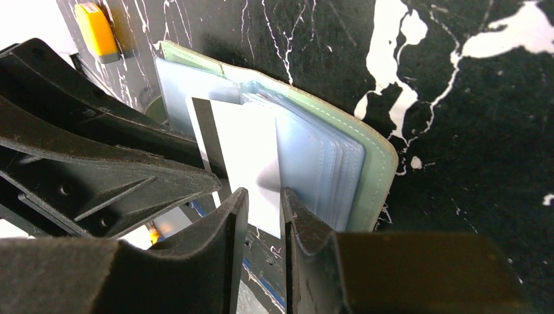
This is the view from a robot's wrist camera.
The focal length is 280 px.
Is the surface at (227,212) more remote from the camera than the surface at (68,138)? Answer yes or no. No
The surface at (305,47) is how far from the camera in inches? 4 inches
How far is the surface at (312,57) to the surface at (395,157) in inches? 2 inches
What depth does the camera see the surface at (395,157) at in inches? 4 inches
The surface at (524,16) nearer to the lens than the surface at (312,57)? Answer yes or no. Yes
